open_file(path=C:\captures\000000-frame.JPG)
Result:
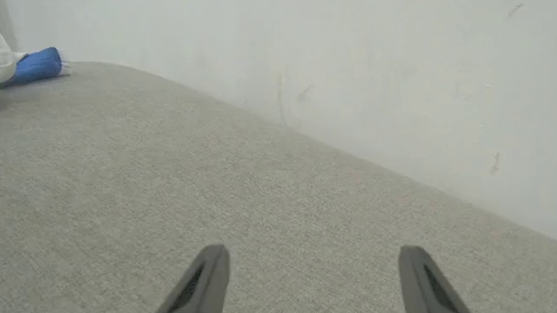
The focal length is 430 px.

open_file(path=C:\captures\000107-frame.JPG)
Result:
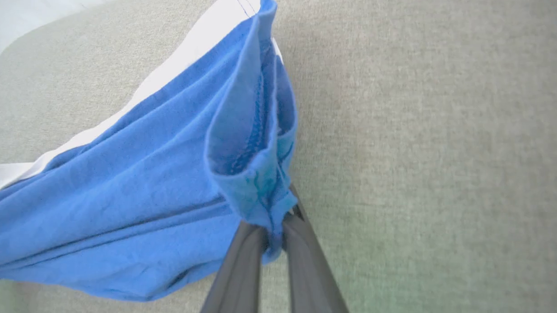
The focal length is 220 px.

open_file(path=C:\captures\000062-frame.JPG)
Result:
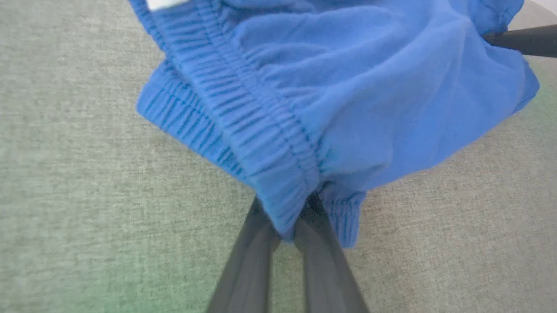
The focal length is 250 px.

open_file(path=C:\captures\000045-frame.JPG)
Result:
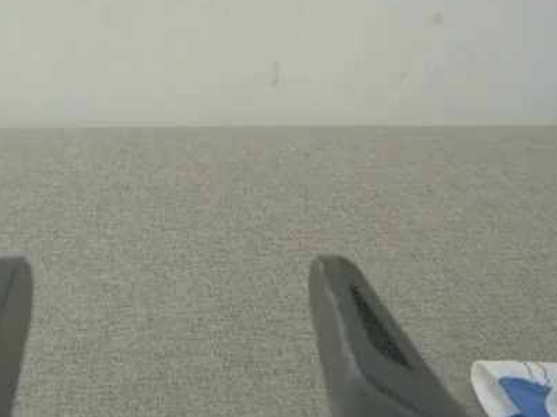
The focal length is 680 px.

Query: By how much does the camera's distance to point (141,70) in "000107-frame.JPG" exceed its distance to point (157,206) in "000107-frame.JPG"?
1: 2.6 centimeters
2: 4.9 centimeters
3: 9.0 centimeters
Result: 3
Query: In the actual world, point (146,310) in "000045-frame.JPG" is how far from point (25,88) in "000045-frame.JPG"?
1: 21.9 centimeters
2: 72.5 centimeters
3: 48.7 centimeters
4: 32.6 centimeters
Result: 4
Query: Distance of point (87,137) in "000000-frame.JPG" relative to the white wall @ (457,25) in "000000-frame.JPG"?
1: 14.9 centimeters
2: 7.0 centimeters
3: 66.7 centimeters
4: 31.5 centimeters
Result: 4
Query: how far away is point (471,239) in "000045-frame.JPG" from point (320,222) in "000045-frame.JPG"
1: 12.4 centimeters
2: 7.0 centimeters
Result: 2
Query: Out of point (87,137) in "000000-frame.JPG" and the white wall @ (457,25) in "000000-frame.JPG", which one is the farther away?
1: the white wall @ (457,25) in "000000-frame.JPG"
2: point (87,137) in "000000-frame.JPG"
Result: 1
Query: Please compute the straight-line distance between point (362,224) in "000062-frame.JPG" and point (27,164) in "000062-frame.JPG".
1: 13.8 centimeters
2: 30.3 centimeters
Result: 1
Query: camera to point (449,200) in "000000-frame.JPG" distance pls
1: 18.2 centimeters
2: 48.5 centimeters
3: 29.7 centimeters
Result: 3
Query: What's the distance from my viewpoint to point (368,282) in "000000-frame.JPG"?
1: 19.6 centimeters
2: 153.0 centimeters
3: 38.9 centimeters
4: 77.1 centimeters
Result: 1
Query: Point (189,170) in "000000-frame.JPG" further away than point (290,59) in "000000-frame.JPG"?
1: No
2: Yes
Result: 1
